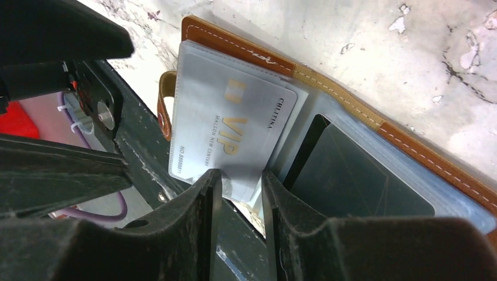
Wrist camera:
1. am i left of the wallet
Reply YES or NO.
YES
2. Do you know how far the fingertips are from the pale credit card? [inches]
1.7
